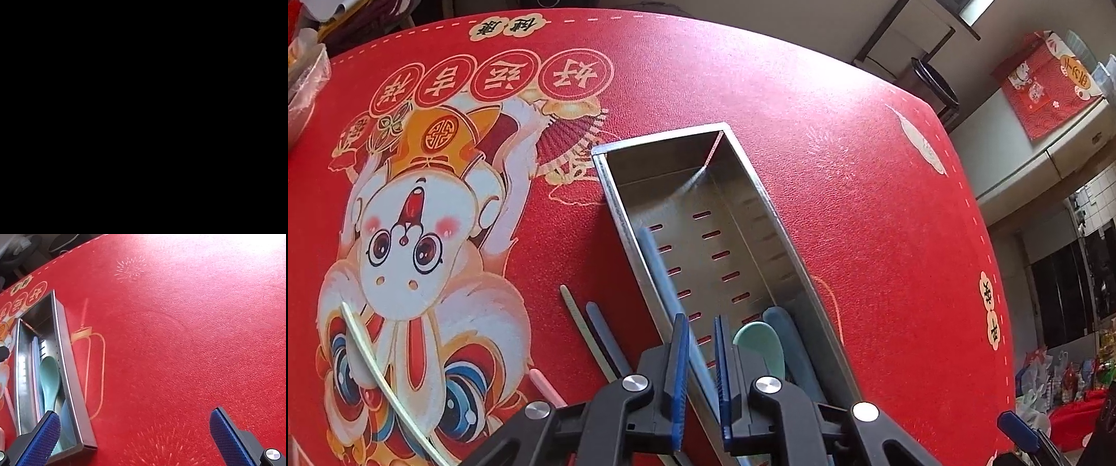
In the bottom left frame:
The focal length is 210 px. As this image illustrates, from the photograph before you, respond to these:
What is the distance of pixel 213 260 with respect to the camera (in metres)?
0.288

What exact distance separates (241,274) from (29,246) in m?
1.071

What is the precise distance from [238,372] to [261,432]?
6.6 centimetres

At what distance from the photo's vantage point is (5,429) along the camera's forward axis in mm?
273

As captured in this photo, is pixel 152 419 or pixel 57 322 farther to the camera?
pixel 57 322

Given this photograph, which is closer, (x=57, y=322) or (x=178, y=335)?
(x=178, y=335)

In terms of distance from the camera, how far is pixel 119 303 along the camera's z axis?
1.021 feet

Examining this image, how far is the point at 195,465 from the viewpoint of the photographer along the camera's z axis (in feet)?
0.546

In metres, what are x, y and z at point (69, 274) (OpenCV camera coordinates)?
(-0.164, -0.172, 0.427)

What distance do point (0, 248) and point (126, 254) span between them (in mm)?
1008

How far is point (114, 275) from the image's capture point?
0.357m

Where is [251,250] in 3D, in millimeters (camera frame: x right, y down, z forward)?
(173, -159, 271)

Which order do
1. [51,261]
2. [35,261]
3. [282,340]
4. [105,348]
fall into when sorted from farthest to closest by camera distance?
[35,261]
[51,261]
[105,348]
[282,340]

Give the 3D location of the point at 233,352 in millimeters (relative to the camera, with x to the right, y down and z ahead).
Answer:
(97, 2, 208)

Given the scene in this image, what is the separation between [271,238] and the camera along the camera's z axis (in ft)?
0.886

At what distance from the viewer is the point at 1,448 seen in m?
0.246

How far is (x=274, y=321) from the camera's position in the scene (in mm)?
205

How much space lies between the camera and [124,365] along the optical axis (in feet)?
0.823

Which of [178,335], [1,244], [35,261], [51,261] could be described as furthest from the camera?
[35,261]

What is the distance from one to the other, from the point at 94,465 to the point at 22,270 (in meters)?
1.258

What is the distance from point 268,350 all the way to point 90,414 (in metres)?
0.215

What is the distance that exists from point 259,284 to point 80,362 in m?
0.269

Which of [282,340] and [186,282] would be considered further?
[186,282]
